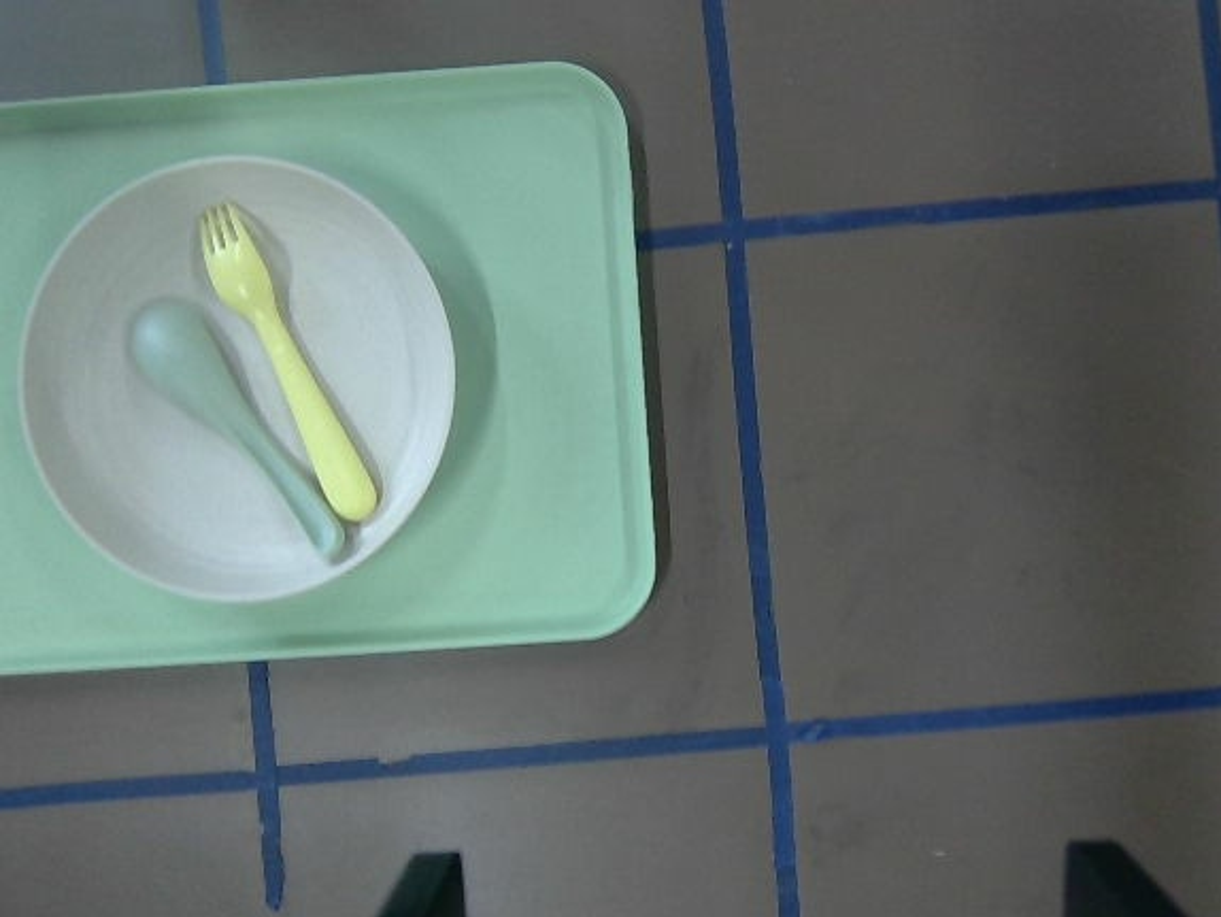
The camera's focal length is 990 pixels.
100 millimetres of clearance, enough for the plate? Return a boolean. False
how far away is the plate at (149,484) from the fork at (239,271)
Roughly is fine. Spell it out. One hundred twelve millimetres.
